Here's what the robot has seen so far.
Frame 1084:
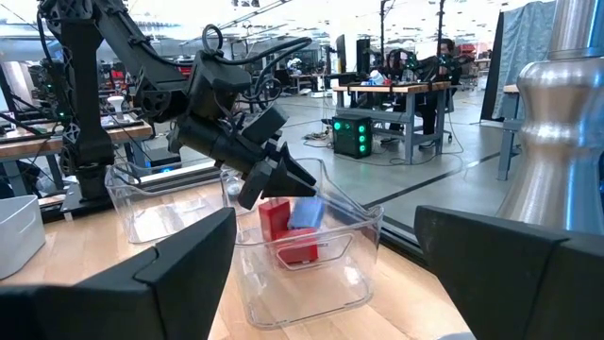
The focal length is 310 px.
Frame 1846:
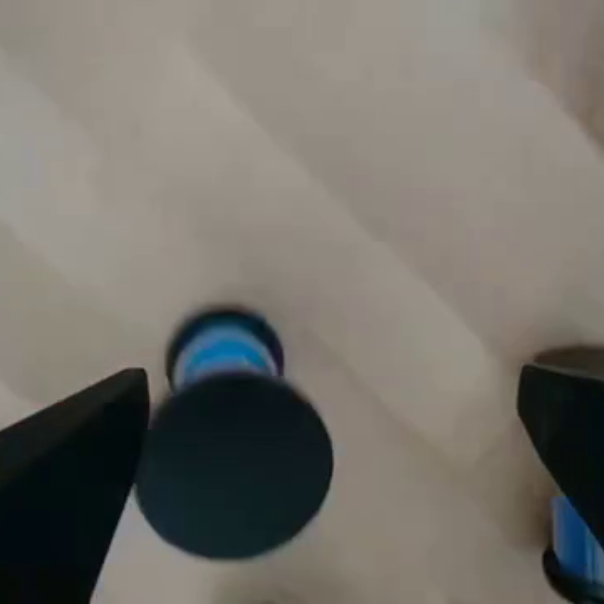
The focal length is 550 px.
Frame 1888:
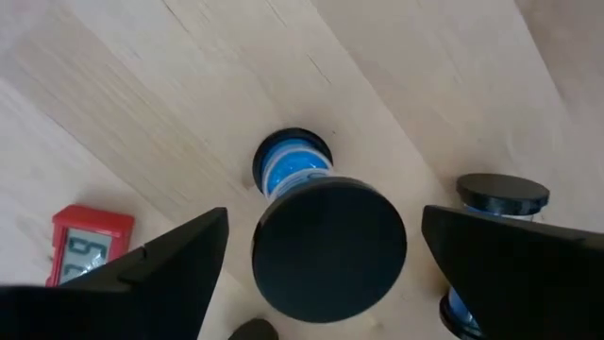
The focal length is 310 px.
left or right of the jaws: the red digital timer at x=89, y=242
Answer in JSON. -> {"estimate": "left"}
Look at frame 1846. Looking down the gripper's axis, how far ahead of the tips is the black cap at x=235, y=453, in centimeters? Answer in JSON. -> {"estimate_cm": 1.1}
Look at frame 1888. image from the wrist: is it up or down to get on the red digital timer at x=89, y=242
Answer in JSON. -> {"estimate": "down"}
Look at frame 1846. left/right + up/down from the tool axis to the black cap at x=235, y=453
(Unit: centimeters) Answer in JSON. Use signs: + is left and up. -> {"left_cm": 2.3, "up_cm": -2.2}
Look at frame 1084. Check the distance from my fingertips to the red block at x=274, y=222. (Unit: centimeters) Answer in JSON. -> {"estimate_cm": 36.7}
